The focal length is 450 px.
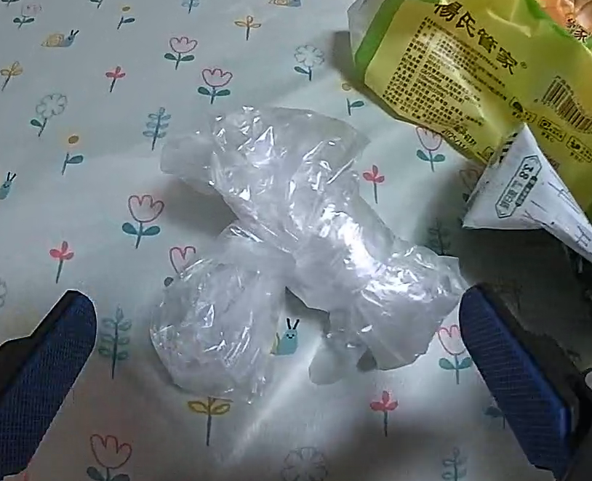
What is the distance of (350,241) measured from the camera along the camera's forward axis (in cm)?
13.4

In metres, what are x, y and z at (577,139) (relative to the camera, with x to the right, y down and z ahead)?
(0.126, -0.039, 0.167)

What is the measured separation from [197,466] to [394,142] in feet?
0.535

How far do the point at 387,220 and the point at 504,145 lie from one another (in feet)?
0.193

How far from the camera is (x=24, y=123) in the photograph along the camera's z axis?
0.596 ft

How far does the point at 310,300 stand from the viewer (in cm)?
14.8

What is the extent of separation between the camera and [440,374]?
0.540ft

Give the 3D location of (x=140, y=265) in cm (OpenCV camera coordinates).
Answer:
(-5.9, 1.1, 16.5)

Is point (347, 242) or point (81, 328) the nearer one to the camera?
point (81, 328)

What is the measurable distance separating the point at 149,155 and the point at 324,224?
93mm

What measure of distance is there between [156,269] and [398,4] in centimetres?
15.3

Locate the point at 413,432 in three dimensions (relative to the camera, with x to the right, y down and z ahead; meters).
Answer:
(0.044, 0.074, 0.155)

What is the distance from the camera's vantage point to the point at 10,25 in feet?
0.675

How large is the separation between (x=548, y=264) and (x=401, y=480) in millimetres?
120

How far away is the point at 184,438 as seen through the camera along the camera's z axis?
0.142 metres

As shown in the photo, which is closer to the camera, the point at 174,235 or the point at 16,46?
the point at 174,235

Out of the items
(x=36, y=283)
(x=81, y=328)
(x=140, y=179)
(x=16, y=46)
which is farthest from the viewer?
(x=16, y=46)

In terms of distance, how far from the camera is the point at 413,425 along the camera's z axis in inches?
6.13

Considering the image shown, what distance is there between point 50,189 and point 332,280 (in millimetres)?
125

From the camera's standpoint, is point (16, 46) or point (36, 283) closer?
point (36, 283)

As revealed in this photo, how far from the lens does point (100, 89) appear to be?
7.72 inches

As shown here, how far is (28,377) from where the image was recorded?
77 millimetres

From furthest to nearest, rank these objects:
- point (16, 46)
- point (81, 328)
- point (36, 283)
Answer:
point (16, 46)
point (36, 283)
point (81, 328)
